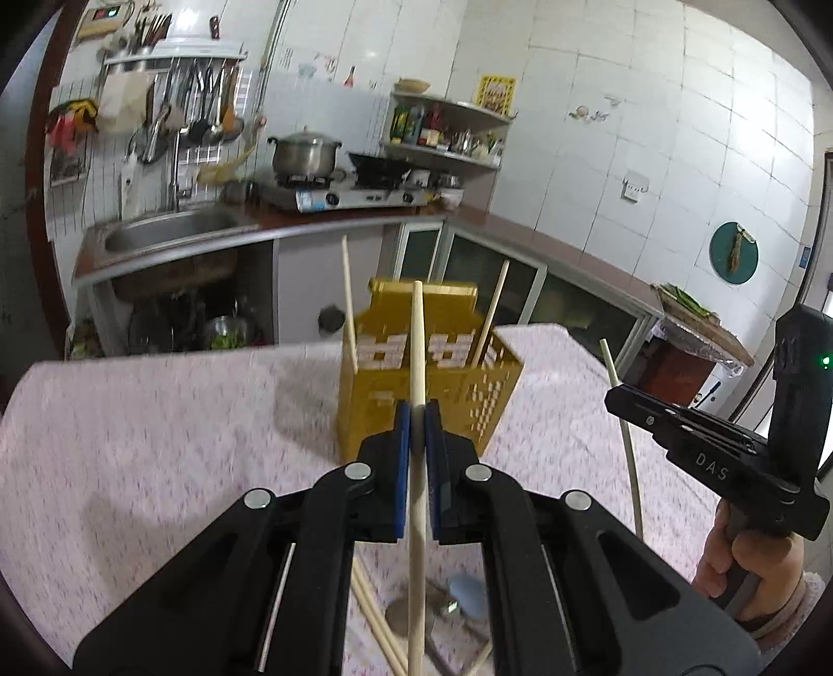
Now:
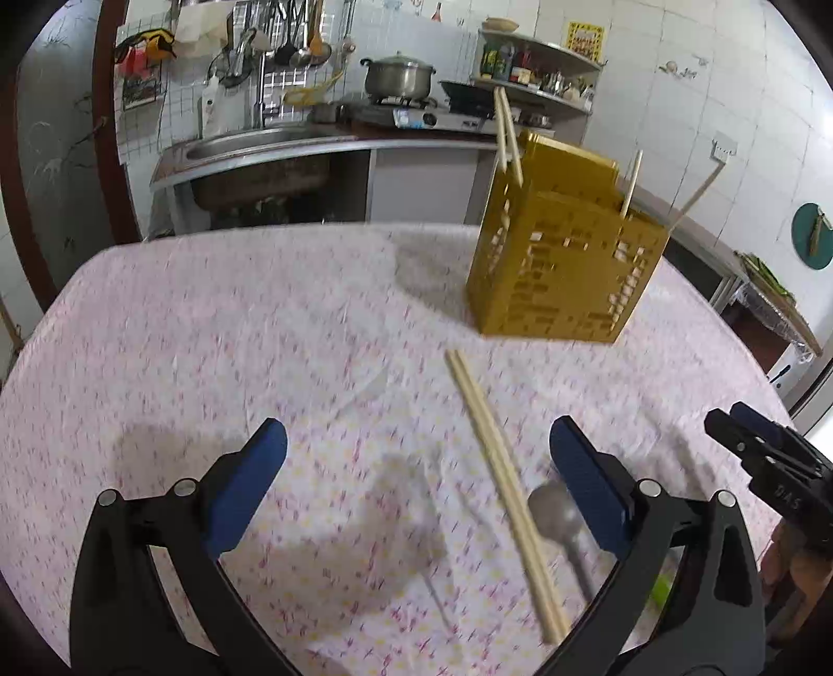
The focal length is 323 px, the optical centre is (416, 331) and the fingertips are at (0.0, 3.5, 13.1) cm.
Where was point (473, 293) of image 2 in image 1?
[340, 428]
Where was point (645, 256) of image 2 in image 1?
[498, 386]
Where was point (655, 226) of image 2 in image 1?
[505, 361]
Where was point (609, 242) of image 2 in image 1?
[451, 390]
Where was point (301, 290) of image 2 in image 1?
[197, 436]
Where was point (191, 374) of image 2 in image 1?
[125, 515]
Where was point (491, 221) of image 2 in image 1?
[344, 374]
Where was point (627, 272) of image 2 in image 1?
[480, 403]
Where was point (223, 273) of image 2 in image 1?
[134, 410]
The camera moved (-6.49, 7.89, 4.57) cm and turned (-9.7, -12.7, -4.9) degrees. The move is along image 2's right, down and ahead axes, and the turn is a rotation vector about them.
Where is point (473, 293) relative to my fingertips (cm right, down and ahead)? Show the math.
Match in image 1: (340, 428)
Lens distortion: too large to triangulate
Depth by eye ≈ 29.3 cm
Right of the camera = (x - centre x) * depth / focal length = (473 - 416) * 29.3 / 323 = 5.2 cm
Down from the camera = (y - centre y) * depth / focal length = (293 - 331) * 29.3 / 323 = -3.4 cm
From the fingertips = (right, down, depth) - fingertips = (5.2, -3.4, 29.3) - (0.0, 3.5, 13.1) = (5.2, -6.9, 16.2) cm
If I closed now, would that point be between the fingertips? no
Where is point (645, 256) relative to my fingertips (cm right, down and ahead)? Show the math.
Match in image 1: (498, 386)
Lens distortion: too large to triangulate
Depth by eye ≈ 21.8 cm
Right of the camera ≈ 19.6 cm
Down from the camera ≈ -6.4 cm
From the fingertips = (right, down, depth) - fingertips = (19.6, -6.4, 21.8) - (0.0, 3.5, 13.1) = (19.6, -9.9, 8.7) cm
If I closed now, would that point be between the fingertips? no
